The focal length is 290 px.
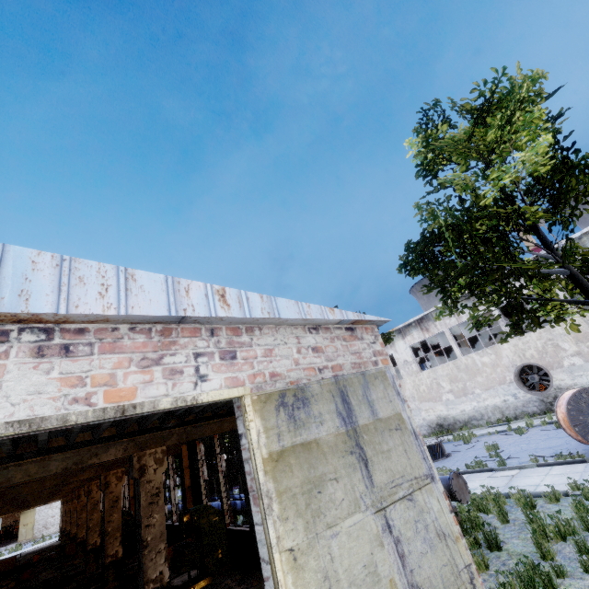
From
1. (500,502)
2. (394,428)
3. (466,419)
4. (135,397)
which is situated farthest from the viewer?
(466,419)

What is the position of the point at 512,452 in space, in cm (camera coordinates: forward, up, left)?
(1379, -739, -1019)

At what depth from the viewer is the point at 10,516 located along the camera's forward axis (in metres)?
77.9

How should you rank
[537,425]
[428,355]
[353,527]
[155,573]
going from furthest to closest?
[428,355] > [537,425] > [155,573] > [353,527]

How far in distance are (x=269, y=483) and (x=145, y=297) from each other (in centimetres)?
264

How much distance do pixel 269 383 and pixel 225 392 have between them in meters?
0.68

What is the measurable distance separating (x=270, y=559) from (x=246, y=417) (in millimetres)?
1460

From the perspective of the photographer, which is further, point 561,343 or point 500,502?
point 561,343

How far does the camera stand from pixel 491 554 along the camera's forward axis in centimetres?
634

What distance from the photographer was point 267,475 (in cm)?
349

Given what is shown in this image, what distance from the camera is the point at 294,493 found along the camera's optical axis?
3516 mm

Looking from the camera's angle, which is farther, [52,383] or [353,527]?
[353,527]

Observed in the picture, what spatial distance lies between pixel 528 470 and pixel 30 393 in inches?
576

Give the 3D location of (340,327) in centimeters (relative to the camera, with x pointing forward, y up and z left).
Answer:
(578, -64, -89)

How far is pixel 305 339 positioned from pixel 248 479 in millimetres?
2215

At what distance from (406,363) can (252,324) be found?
27340 millimetres

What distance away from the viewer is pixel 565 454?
36.2ft

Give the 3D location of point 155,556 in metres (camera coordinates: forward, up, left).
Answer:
(7.04, -6.26, 3.33)

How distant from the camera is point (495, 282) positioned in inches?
318

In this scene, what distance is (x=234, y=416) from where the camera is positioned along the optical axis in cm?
977

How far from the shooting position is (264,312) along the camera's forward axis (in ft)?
14.8

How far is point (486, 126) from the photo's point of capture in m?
7.84
